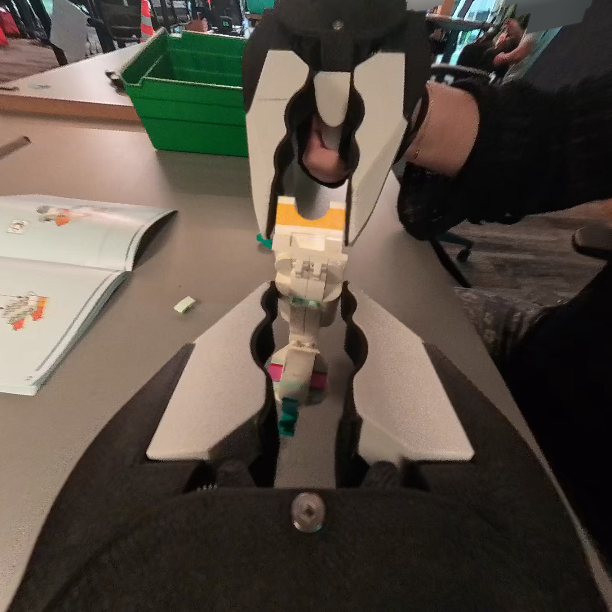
dist the grey table @ (78, 178) to the white lego assembly @ (308, 279)?
Answer: I'd say 44 cm.
Say how far the spot at pixel (207, 112) is from the open instruction booklet @ (40, 267).
Answer: Around 31 cm.
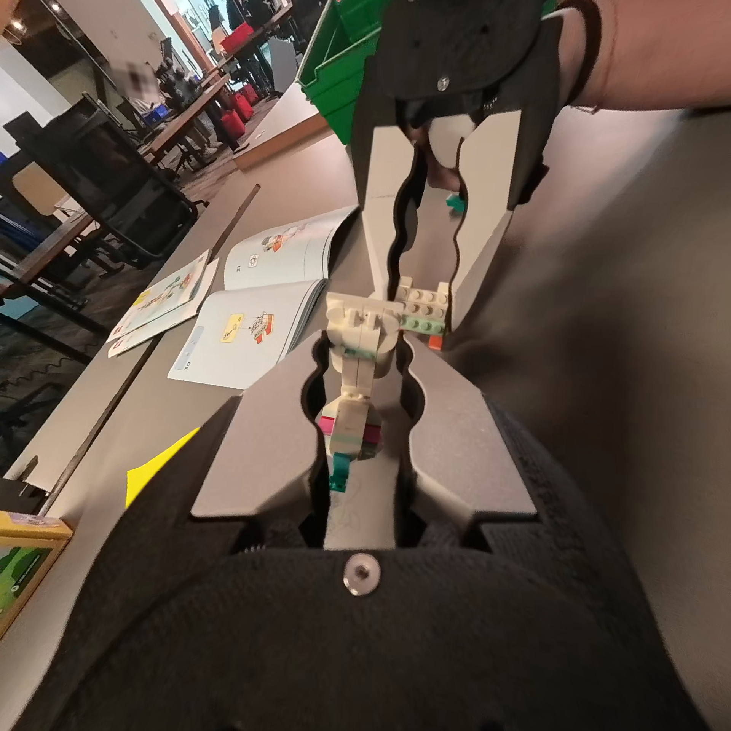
dist the green bin @ (340, 67) to the open instruction booklet @ (253, 328)?
Answer: I'd say 35 cm.
Say how far the spot at pixel (604, 38) is from the spot at pixel (383, 94).
Answer: Around 15 cm.
